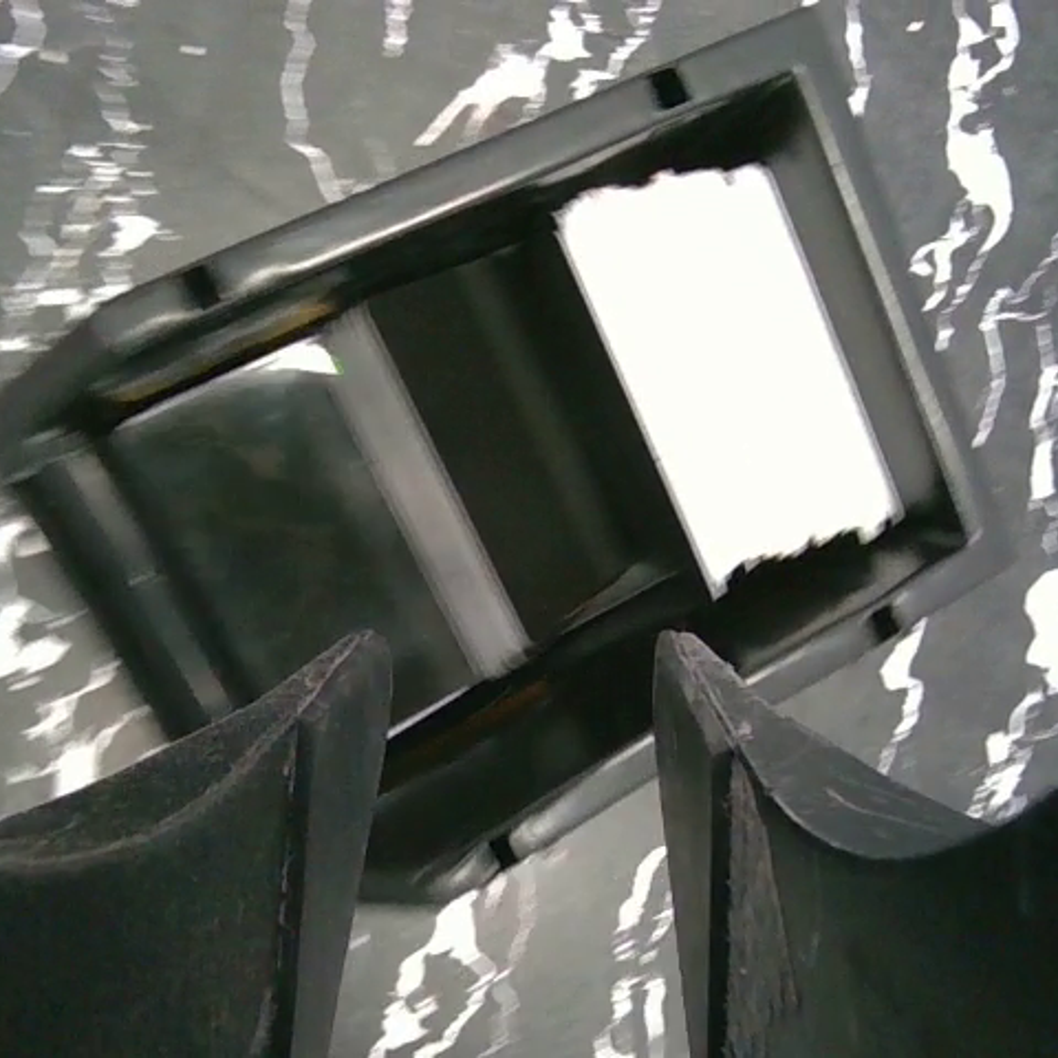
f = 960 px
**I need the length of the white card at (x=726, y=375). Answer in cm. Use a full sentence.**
The estimated length of the white card at (x=726, y=375) is 8.4 cm.

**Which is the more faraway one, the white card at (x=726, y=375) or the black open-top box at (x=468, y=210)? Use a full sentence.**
Measured from the camera, the farther of the white card at (x=726, y=375) and the black open-top box at (x=468, y=210) is the white card.

